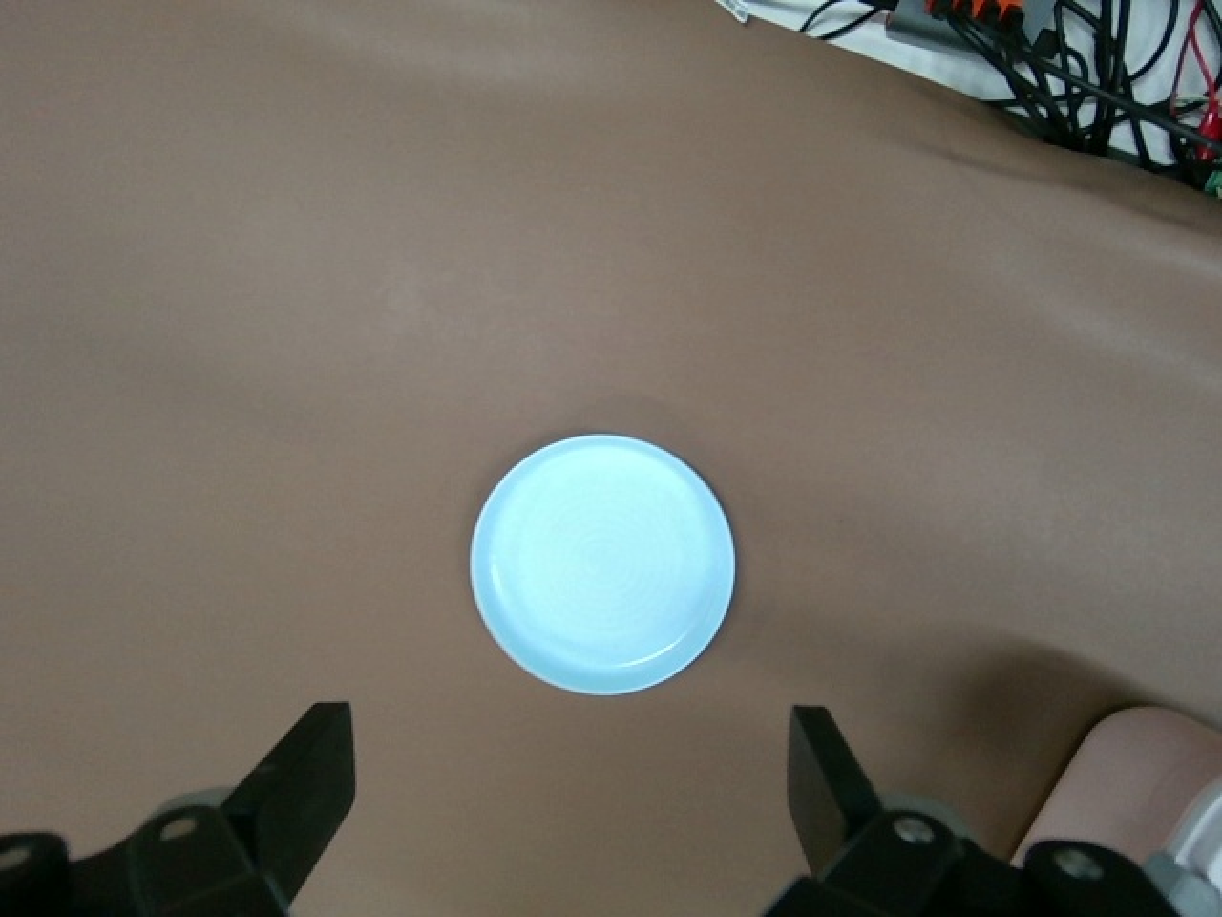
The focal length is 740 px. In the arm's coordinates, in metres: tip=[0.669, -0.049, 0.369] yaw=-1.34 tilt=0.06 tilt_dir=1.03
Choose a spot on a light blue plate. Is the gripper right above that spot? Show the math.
Light blue plate: pixel (604, 545)
Going straight down, the gripper lands at: (627, 530)
Gap right in the image ≈ -0.017 m
Gap up in the image ≈ -0.010 m
Image right, in the arm's axes = (cos(yaw), sin(yaw)) = (cos(-1.34), sin(-1.34)) = (0.229, -0.973)
Image up, in the arm's axes = (-sin(yaw), cos(yaw)) = (0.973, 0.229)
Move = gap right * image right + gap up * image up = -0.017 * (0.229, -0.973) + (-0.010) * (0.973, 0.229) = (-0.014, 0.014) m
Goal = tip + move = (0.669, -0.049) + (-0.014, 0.014) = (0.655, -0.035) m
Distance to move = sqrt((-0.014)^2 + 0.014^2) = 0.01980 m
Lined up (within 0.02 m)? 0.01980 < 0.02, so yes
